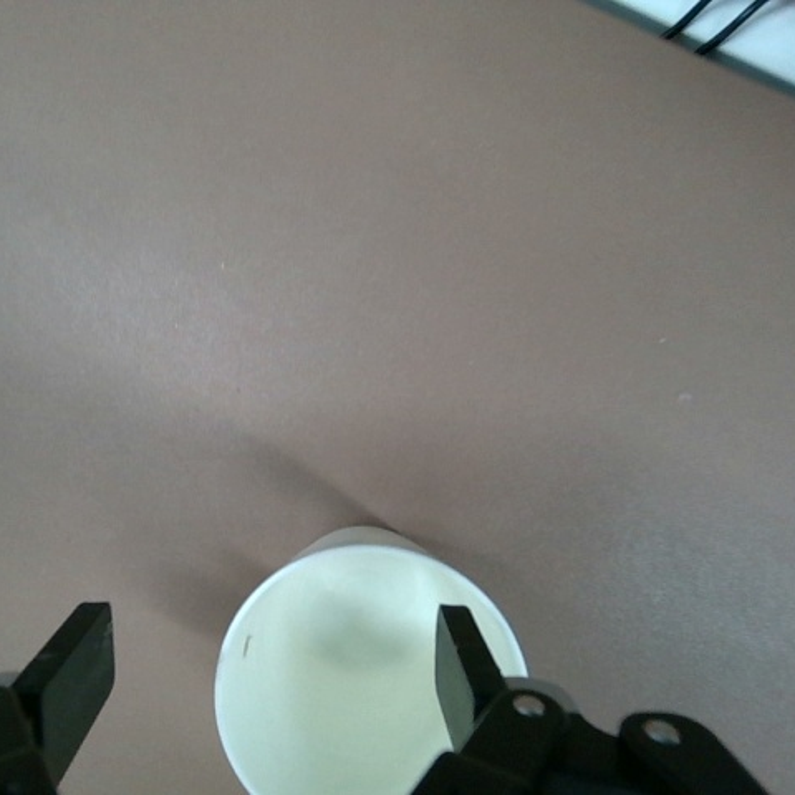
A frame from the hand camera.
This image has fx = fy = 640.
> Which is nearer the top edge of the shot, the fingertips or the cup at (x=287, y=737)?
The fingertips.
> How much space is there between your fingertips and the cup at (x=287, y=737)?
3.4 centimeters.
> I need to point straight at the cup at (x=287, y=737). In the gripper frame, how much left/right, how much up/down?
0.3 centimeters right; 3.2 centimeters down.
